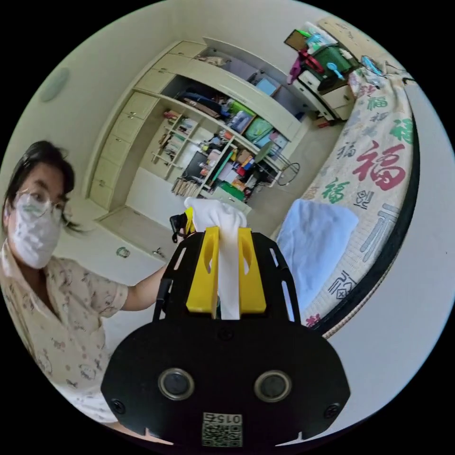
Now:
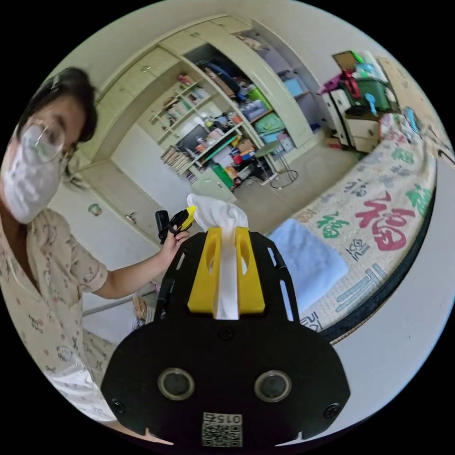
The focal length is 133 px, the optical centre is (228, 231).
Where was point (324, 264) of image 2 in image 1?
[333, 222]
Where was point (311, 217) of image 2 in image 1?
[315, 192]
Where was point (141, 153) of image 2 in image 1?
[153, 192]
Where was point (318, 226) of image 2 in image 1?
[324, 197]
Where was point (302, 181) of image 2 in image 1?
[305, 169]
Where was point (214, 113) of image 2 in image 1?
[206, 137]
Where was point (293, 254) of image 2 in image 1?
[306, 228]
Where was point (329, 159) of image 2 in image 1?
[322, 139]
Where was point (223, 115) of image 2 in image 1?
[215, 136]
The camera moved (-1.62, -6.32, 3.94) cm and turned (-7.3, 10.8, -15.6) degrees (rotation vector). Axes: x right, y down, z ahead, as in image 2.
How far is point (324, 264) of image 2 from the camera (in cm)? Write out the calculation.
In image 1: (333, 222)
Lens distortion: too large to triangulate
Depth by eye ≈ 21.9 cm
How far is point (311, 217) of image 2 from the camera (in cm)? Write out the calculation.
In image 1: (315, 192)
Lens distortion: too large to triangulate
Depth by eye ≈ 39.6 cm
